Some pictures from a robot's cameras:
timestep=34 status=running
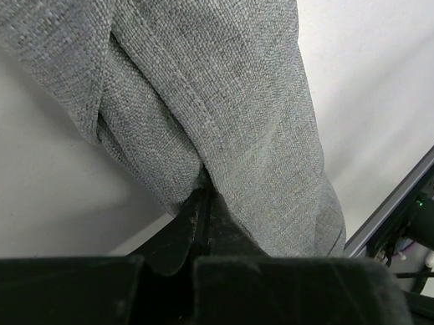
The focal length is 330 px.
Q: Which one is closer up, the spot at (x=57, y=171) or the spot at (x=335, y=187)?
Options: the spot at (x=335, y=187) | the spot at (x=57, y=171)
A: the spot at (x=57, y=171)
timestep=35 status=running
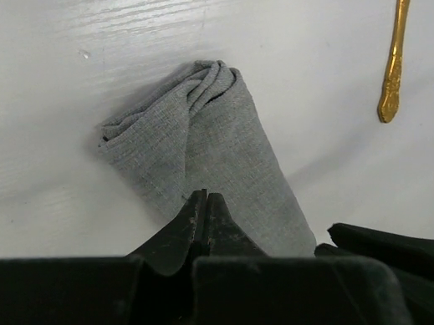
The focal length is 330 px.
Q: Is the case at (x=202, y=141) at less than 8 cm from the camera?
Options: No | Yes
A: No
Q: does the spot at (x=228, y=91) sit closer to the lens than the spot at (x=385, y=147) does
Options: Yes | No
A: Yes
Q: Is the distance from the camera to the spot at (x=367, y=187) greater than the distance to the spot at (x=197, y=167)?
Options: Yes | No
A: Yes
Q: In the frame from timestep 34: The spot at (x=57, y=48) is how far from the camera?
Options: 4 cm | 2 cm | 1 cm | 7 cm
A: 7 cm
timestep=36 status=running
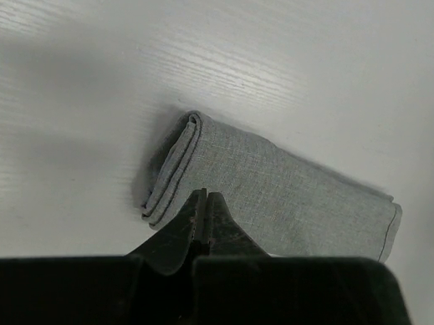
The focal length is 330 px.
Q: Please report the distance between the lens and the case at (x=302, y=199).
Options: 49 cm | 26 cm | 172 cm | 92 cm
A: 26 cm
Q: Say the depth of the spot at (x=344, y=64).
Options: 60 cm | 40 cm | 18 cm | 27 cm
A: 27 cm
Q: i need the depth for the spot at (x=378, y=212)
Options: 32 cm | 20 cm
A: 32 cm
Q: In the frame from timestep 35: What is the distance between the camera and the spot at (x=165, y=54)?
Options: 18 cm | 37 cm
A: 18 cm
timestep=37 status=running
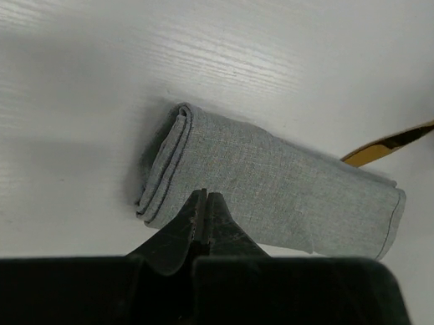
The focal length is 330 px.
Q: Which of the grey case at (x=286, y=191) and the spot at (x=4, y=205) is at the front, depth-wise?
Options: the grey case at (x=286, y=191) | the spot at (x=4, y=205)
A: the spot at (x=4, y=205)
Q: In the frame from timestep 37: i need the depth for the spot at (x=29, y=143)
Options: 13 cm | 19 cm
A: 19 cm
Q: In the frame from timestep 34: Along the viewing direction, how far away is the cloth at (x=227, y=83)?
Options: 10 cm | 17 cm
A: 10 cm
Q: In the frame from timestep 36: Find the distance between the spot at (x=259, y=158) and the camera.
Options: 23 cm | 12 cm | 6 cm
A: 23 cm
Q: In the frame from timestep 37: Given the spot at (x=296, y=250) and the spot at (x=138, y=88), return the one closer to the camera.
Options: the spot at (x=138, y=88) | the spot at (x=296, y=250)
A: the spot at (x=138, y=88)
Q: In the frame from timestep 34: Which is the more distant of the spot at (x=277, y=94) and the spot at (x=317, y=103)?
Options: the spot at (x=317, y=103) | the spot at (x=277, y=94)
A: the spot at (x=317, y=103)
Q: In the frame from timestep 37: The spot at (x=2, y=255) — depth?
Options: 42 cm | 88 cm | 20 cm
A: 20 cm
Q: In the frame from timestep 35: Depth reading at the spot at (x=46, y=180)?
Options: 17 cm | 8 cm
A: 17 cm
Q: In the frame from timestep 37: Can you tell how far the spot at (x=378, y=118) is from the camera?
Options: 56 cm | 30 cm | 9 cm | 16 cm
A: 30 cm
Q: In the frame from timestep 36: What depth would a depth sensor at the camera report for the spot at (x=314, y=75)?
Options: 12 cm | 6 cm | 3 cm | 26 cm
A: 26 cm
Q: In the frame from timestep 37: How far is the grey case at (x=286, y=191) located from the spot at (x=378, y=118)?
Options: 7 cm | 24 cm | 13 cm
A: 13 cm
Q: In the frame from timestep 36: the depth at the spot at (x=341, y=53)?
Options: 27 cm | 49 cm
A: 27 cm
